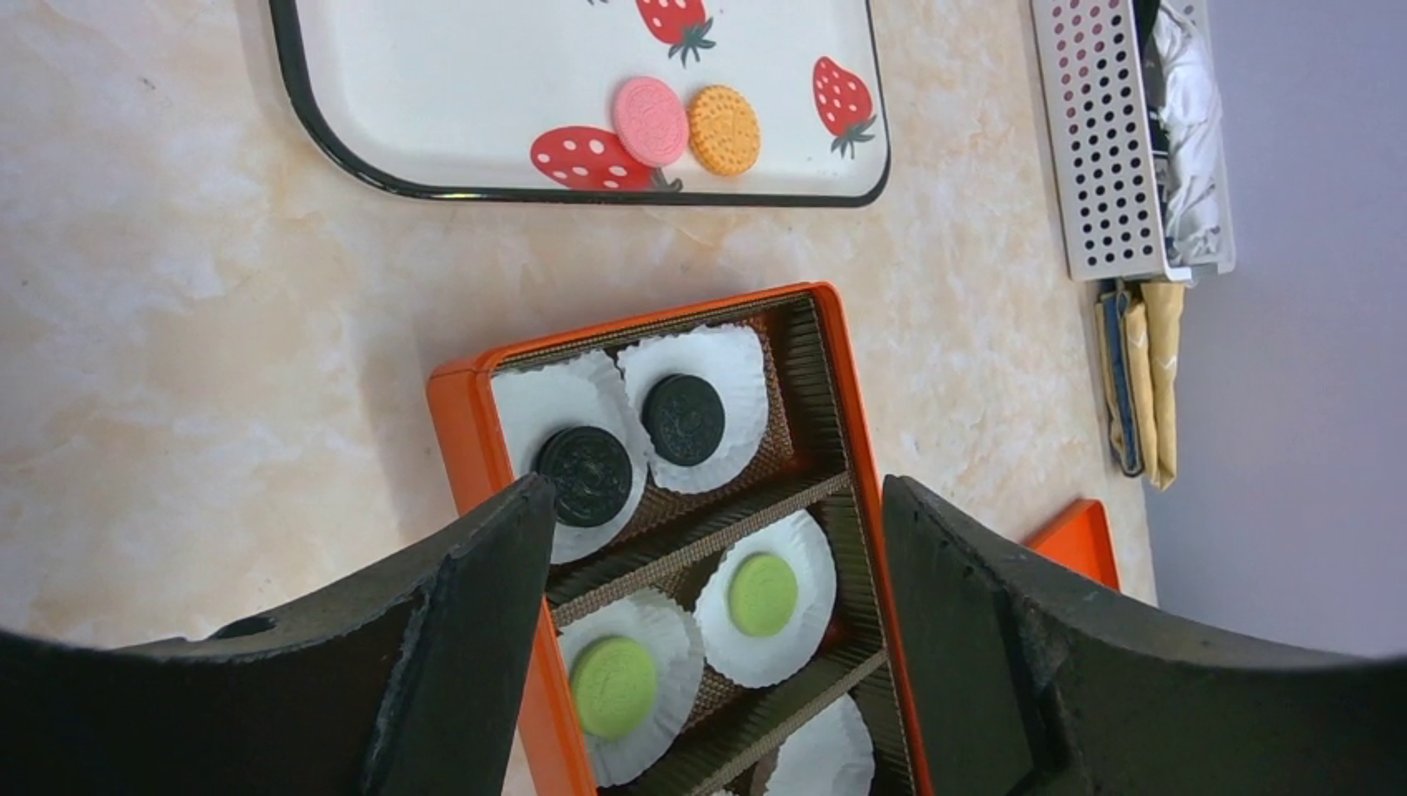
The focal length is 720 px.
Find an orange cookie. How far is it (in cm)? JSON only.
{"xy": [725, 133], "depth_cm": 39.1}
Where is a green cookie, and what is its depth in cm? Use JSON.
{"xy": [613, 672], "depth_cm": 33.1}
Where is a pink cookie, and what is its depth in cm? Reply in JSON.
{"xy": [647, 115], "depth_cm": 36.8}
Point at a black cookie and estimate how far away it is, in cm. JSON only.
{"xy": [681, 415], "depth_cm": 36.1}
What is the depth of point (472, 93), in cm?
31.4
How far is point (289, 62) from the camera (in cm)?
26.8
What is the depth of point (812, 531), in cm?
41.3
